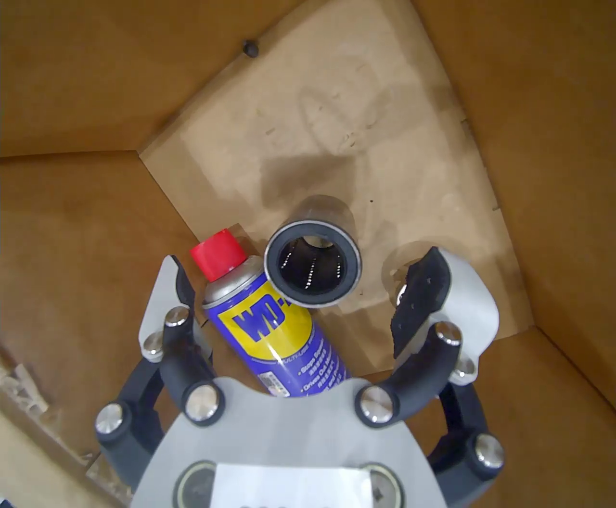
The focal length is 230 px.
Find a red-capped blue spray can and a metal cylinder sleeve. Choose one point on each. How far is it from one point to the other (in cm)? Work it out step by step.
Red-capped blue spray can: at (269, 332), depth: about 15.2 cm
Metal cylinder sleeve: at (312, 226), depth: about 10.9 cm
Offset across the image: about 7.2 cm
Depth offset = 15.2 - 10.9 = 4.3 cm
Total distance = sqrt(offset across the image^2 + depth offset^2) = sqrt(7.2^2 + 4.3^2) = 8.4 cm
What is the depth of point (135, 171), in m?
0.177
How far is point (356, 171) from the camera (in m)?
0.161
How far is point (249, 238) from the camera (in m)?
0.196
